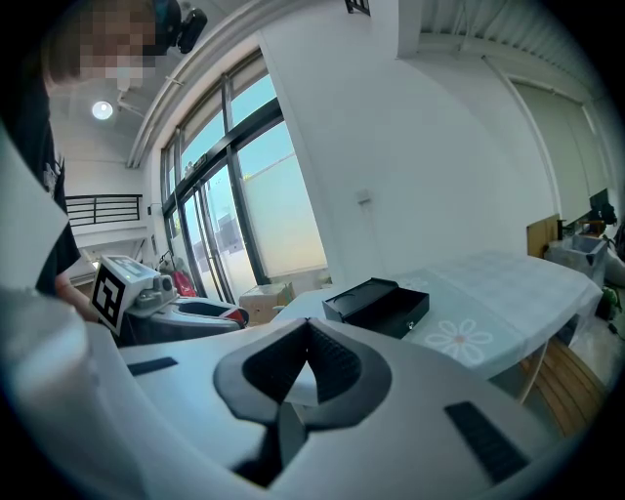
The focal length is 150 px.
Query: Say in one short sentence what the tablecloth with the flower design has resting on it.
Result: A black open container is resting on the tablecloth.
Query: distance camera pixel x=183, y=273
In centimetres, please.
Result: Pixel x=183, y=273 sits about 197.3 centimeters away.
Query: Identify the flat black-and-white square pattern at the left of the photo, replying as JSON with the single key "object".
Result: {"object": "fiducial marker"}
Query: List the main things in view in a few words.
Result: Gripper, table, black box, person, windows, wooden bench, cardboard box
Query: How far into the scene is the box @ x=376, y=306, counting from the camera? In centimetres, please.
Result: 42.4 centimeters from the camera.
